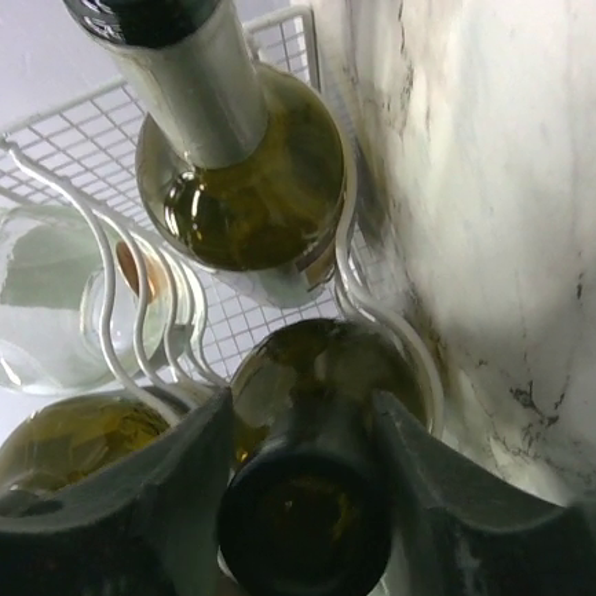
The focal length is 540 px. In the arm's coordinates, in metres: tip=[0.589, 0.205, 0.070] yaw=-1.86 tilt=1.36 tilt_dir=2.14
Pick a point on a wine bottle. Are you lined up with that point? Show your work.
Wine bottle: at (241, 168)
Spot straight below the gripper: (341, 391)
Error right in the image ≈ -0.067 m
Error up in the image ≈ -0.013 m (as if seen from straight overhead; perspective puts the point's pixel above the landing spot)
Image right, in the arm's axes = (cos(yaw), sin(yaw)) = (cos(-1.86), sin(-1.86)) = (-0.285, -0.958)
Image up, in the arm's axes = (-sin(yaw), cos(yaw)) = (0.958, -0.285)
Move = error right · image right + error up · image up = -0.067 · (-0.285, -0.958) + (-0.013) · (0.958, -0.285) = (0.007, 0.068) m
Target = tip + move = (0.589, 0.205) + (0.007, 0.068) = (0.596, 0.273) m
Distance to move = √(0.007² + 0.068²) = 0.068 m
Lined up (within 0.02 m)? 0.068 ≥ 0.02, so no
